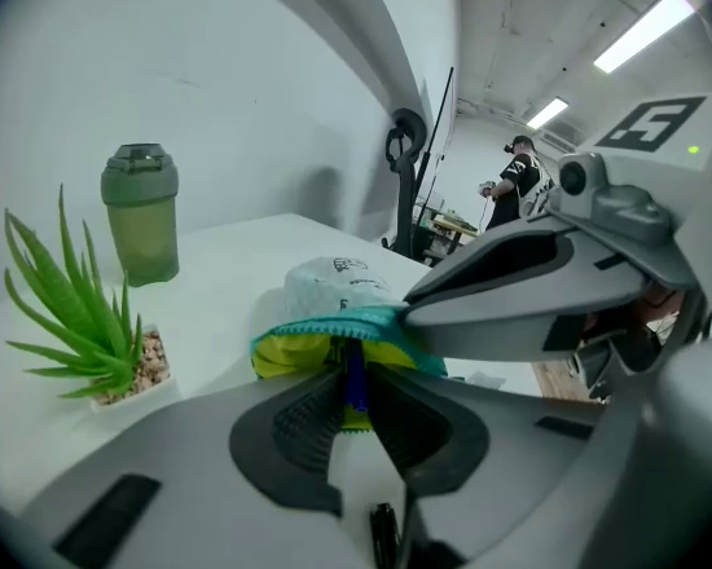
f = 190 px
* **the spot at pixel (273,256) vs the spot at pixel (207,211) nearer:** The spot at pixel (273,256)
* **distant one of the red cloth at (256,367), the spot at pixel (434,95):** Not visible
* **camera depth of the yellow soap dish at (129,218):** No yellow soap dish in view
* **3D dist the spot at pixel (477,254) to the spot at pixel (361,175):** 1066mm
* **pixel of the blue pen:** (354,387)
